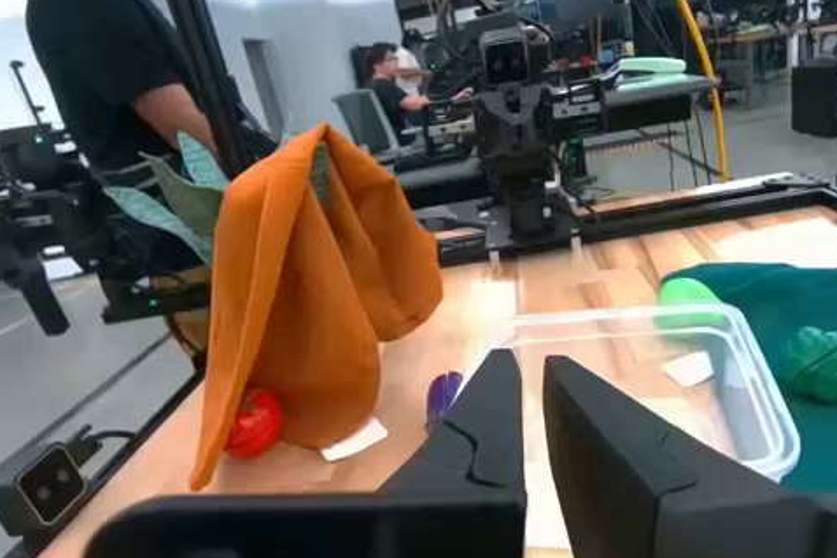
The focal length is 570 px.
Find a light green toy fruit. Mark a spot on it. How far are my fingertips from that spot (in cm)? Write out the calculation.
Where the fingertips would meet: at (521, 377), depth: about 10.9 cm
Light green toy fruit: at (823, 366), depth: about 35.4 cm
Ahead = object depth - fingertip depth = 35.4 - 10.9 = 24.5 cm
Right of the fingertips: about 21.3 cm
Down from the fingertips: about 3.6 cm
Straight-line distance = sqrt(ahead^2 + right^2 + down^2) = sqrt(24.5^2 + 21.3^2 + 3.6^2) = 32.7 cm
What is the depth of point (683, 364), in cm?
43.7
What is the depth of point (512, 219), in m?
0.765
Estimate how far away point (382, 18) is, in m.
4.617
